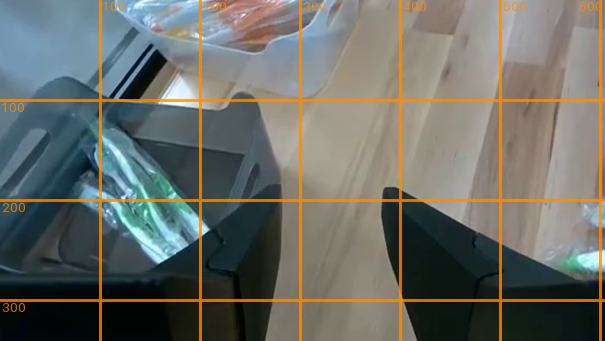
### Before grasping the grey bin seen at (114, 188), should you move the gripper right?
no

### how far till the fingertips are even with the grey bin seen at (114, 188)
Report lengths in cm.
16.2 cm

